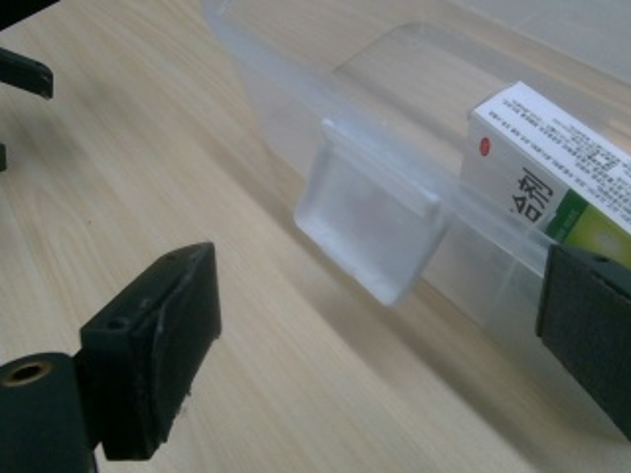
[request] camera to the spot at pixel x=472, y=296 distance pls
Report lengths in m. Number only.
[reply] 0.202
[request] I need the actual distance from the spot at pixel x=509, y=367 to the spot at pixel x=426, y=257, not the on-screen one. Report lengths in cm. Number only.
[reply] 8.6
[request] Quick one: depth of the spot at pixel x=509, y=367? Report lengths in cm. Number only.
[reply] 20.5
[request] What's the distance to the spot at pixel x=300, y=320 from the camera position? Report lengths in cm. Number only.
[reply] 23.9
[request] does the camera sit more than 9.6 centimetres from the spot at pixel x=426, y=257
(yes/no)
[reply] yes
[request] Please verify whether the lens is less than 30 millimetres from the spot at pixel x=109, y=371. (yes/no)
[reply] no
